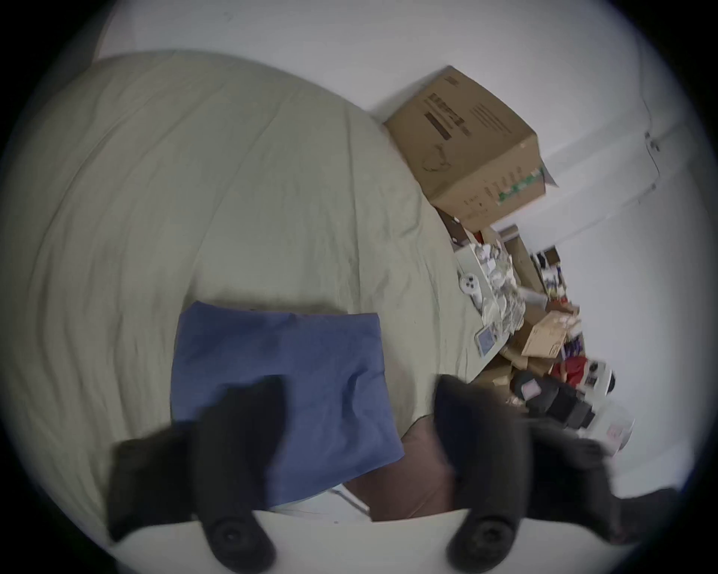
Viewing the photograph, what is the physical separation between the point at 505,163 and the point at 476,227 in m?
0.47

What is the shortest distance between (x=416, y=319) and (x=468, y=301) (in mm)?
317

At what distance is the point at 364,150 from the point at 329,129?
0.13m

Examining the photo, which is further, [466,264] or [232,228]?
[466,264]

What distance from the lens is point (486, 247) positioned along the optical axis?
701 mm

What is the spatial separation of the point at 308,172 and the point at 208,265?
25.5cm

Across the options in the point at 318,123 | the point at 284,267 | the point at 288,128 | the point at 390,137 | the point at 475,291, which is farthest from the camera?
the point at 390,137

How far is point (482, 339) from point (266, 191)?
26.12 inches

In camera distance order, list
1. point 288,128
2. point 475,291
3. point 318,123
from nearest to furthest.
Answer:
point 288,128
point 318,123
point 475,291

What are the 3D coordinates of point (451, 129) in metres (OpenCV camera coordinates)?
(0.369, -0.639, 0.647)

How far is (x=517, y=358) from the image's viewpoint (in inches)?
38.08

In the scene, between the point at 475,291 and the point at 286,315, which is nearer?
the point at 286,315

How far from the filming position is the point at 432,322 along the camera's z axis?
0.42 m

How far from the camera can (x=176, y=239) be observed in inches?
6.72

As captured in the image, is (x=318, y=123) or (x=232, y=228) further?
(x=318, y=123)

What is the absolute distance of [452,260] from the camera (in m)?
0.64

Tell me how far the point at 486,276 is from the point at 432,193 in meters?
0.37

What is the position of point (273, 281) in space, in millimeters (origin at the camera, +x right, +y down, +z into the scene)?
(-99, -8, 235)

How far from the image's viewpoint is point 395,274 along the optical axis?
39.5 centimetres

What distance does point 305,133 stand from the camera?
396 mm

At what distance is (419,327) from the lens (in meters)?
0.39

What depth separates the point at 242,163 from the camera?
25.9cm

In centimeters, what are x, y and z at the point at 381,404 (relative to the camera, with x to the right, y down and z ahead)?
(2.6, 13.8, 22.7)
